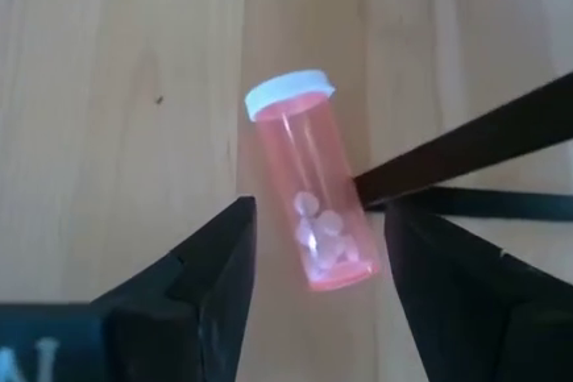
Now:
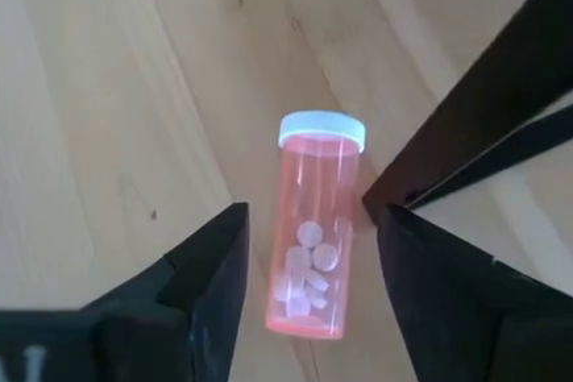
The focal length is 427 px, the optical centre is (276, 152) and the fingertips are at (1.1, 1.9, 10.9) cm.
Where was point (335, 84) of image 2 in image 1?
[370, 71]
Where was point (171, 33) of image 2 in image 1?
out of view
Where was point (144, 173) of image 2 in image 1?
[169, 61]
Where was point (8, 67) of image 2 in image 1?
out of view
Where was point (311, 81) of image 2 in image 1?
[353, 58]
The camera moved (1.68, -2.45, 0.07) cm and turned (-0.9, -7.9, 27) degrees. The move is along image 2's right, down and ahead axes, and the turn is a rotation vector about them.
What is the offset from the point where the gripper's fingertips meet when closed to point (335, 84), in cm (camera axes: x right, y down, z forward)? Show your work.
Same point in image 1: (370, 71)
Lens distortion: small
Without the rotation = (370, 71) rotated by (0.9, 7.9, -27) degrees = (381, 12)
Shift in y = 12 - 84 = -72 px
Pixels from centre = 12 - 152 = -140 px
Depth = (focal length * move down - pixels from centre * move ahead) / shift = (427 * (-2.45) - (-140) * 0.07) / (-72) = (-1046.15 - (-9.8)) / (-72) = -1036.35 / (-72) = 14.4 cm
Right of the camera = (x - centre x) * depth / focal length = (335 - 276) * 14.4 / 427 = 2.0 cm
Down from the camera = (y - centre y) * depth / focal length = (84 - 152) * 14.4 / 427 = -2.3 cm
From the fingertips = (right, down, depth) - fingertips = (2.0, -2.3, 14.4) - (1.1, 1.9, 10.9) = (0.9, -4.2, 3.5) cm
Between the fingers? no
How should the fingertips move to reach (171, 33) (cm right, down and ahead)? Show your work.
Same point in image 1: out of view, so can't triangulate
Estimated depth ≈ 15.5 cm
Right of the camera = (x - centre x) * depth / focal length = (171 - 276) * 15.5 / 427 = -3.8 cm
Down from the camera = (y - centre y) * depth / focal length = (33 - 152) * 15.5 / 427 = -4.3 cm
From the fingertips = (right, down, depth) - fingertips = (-3.8, -4.3, 15.5) - (1.1, 1.9, 10.9) = (-4.9, -6.2, 4.6) cm
Between the fingers? no
